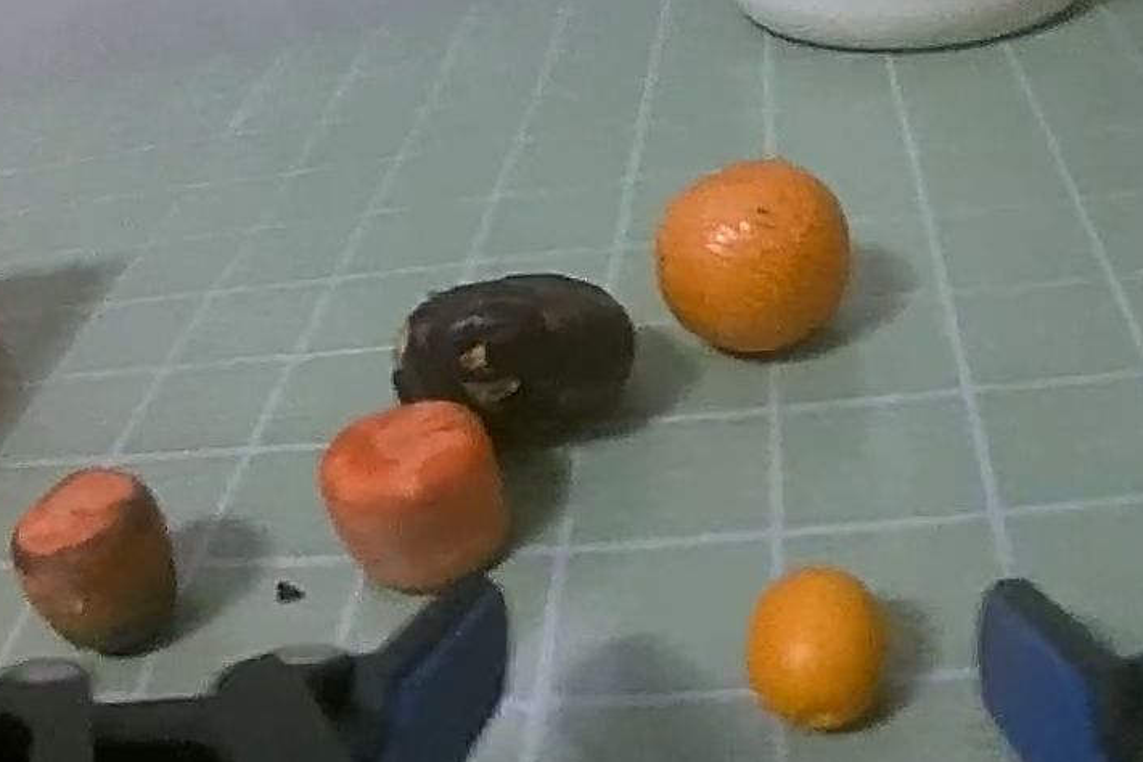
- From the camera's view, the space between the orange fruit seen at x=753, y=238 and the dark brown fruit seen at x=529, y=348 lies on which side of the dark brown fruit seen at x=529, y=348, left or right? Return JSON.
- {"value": "right"}
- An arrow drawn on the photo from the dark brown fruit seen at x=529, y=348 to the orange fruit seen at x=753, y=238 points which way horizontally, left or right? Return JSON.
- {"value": "right"}
